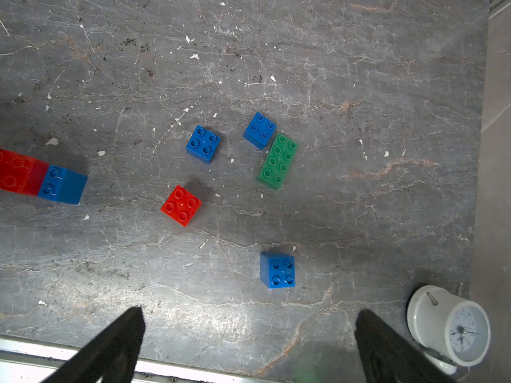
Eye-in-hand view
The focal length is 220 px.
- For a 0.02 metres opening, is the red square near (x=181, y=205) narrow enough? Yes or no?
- No.
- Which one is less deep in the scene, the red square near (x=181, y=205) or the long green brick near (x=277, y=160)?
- The red square is the nearer one.
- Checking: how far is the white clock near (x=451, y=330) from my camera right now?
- 27.5 centimetres or so.
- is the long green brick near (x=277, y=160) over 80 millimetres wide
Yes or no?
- No.
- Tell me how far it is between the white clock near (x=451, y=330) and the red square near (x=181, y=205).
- Around 36.3 centimetres, point to point.
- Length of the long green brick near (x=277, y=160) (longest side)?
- close to 6.7 centimetres
